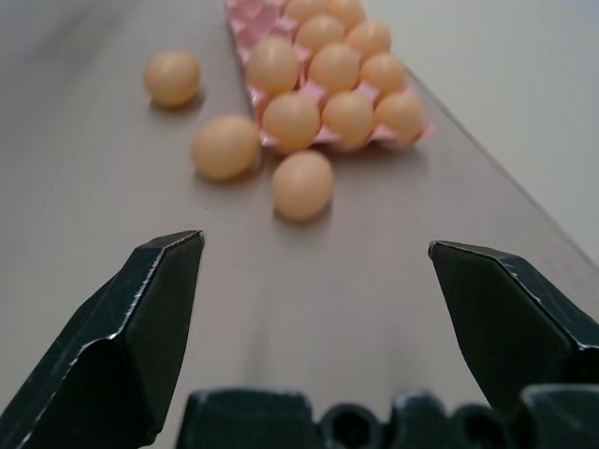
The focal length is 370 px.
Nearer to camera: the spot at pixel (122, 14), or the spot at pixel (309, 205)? the spot at pixel (309, 205)
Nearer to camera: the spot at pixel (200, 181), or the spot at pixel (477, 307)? the spot at pixel (477, 307)
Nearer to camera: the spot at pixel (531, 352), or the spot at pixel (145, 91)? the spot at pixel (531, 352)
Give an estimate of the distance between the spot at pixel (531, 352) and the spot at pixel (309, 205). ~16.9 centimeters
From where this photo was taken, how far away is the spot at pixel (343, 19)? ~35.5 centimeters
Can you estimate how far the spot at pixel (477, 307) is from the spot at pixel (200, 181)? ~21.0 centimeters
